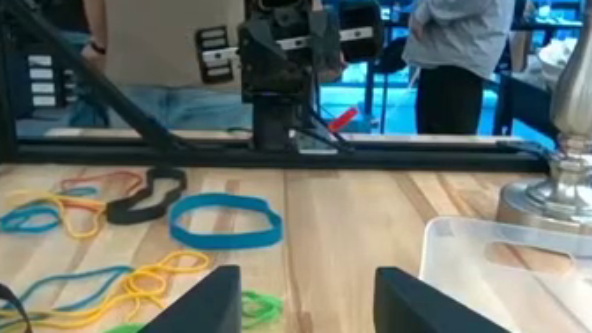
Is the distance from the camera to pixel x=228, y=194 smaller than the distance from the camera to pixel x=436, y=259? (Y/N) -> N
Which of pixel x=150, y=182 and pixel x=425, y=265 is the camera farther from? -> pixel x=150, y=182
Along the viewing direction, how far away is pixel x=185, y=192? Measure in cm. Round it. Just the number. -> 67
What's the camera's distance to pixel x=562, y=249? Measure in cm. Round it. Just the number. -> 55
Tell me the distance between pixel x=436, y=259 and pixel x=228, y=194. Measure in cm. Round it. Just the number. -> 24
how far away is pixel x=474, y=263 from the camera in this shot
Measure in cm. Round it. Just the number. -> 52
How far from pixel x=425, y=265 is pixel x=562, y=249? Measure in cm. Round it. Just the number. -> 14
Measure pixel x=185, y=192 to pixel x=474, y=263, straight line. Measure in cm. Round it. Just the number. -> 33
